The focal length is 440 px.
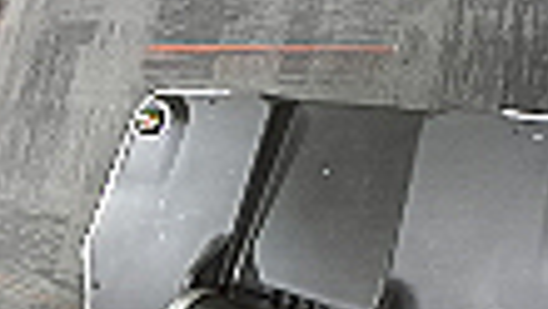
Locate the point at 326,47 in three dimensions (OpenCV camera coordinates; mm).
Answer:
(101, -204, 829)

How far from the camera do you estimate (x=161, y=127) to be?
61.0 cm

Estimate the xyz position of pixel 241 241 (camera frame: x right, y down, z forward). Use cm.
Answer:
(-3.8, 10.5, 52.8)

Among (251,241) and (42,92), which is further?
(42,92)

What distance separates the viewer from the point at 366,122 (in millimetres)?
511

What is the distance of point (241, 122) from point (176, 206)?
13.5 cm

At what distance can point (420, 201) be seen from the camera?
0.414m

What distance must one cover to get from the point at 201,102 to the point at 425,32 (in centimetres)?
40.8

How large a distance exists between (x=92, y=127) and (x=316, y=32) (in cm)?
61.2

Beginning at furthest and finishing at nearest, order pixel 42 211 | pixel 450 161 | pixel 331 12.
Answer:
pixel 42 211 > pixel 331 12 > pixel 450 161

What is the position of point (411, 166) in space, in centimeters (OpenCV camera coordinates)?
(15.0, 1.4, 46.3)

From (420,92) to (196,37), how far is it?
1.733ft

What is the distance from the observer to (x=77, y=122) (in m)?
1.140

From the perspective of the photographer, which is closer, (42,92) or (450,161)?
(450,161)

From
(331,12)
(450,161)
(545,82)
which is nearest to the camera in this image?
(450,161)

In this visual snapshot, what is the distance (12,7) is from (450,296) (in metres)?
1.508

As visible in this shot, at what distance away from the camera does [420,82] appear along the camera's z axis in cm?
72.3

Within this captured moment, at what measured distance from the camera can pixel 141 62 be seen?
3.514ft

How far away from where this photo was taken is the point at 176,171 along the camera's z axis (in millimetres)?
580

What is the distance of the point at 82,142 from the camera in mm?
1116

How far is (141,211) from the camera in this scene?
587mm

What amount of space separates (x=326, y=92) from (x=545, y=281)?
21.00 inches

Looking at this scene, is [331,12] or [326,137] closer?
[326,137]
